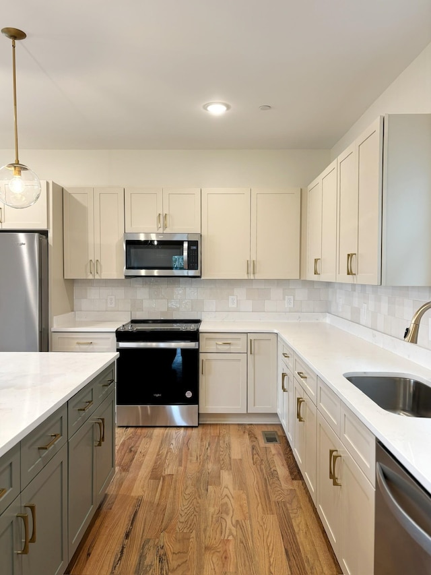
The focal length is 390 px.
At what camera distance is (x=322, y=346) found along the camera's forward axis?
2.65m

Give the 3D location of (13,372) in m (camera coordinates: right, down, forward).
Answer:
(-1.01, 0.43, 1.94)

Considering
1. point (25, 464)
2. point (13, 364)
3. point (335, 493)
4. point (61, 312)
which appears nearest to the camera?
point (25, 464)

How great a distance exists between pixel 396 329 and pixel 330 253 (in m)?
0.72

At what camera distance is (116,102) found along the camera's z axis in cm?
286

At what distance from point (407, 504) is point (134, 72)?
2.58 meters

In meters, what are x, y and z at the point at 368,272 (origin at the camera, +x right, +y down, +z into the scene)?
(0.84, -0.08, 2.13)

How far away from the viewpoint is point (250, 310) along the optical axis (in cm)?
407

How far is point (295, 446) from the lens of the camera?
8.95ft

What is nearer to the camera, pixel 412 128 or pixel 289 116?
pixel 412 128

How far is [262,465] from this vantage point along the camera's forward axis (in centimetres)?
283

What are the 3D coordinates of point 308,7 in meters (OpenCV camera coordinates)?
(0.43, -1.30, 1.80)

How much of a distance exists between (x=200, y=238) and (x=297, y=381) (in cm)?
167

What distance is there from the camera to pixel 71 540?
172cm

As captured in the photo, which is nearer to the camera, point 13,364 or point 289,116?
point 13,364

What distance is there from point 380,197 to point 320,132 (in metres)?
1.76

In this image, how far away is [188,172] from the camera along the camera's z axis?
3.98 meters

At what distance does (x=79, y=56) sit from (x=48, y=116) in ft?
3.38

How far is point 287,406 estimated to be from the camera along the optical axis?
3.05 meters

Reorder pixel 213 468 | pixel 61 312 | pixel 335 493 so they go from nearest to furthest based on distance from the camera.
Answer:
pixel 335 493
pixel 213 468
pixel 61 312

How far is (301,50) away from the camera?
2172mm

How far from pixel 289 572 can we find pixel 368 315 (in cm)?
185
